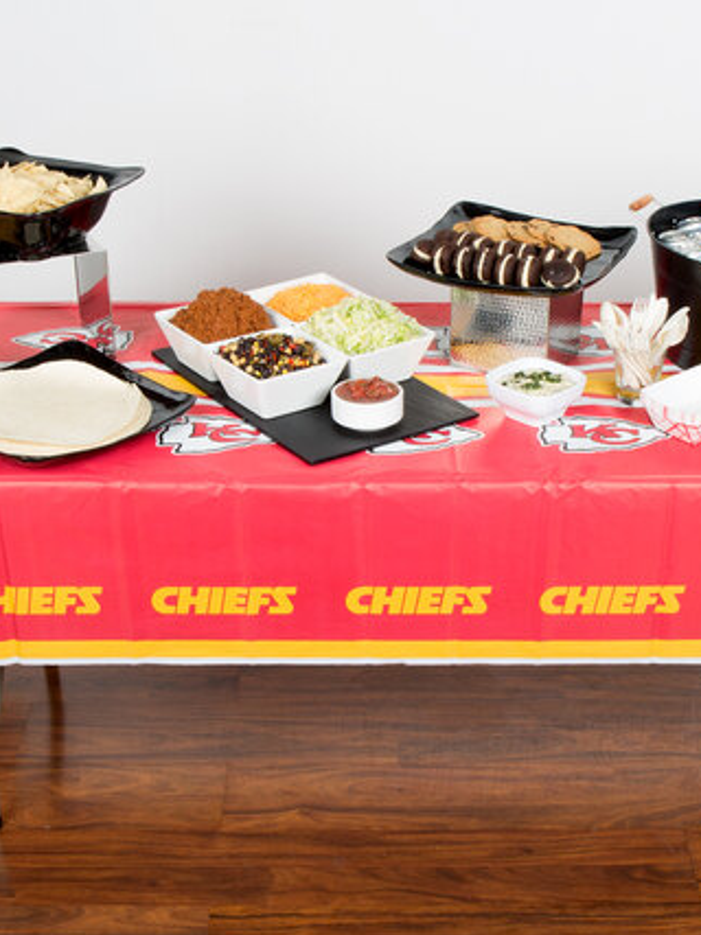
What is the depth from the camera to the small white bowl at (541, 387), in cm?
222.1
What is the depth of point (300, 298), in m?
2.502
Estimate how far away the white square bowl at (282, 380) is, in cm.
221.3
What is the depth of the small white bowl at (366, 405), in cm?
214.8
